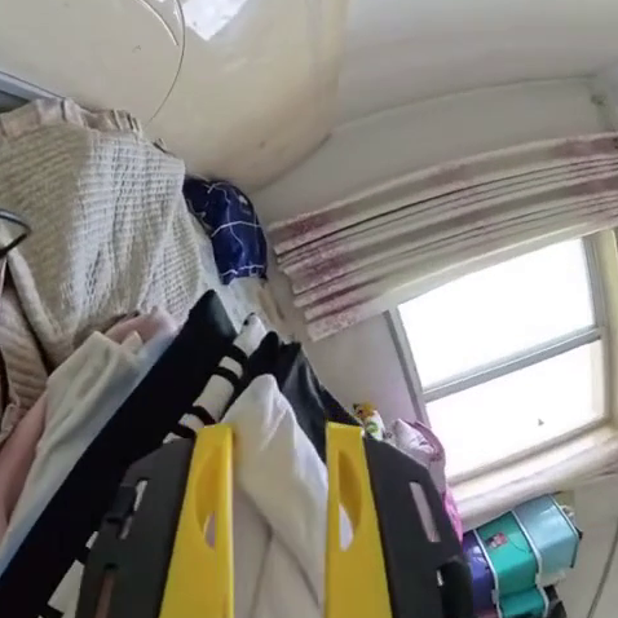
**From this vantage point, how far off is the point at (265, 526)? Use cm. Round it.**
17 cm

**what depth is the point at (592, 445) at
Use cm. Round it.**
218 cm

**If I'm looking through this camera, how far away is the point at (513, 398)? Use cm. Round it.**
235 cm

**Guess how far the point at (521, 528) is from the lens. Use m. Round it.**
1.90 m

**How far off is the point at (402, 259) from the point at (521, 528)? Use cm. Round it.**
191 cm

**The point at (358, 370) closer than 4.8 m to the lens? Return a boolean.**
True

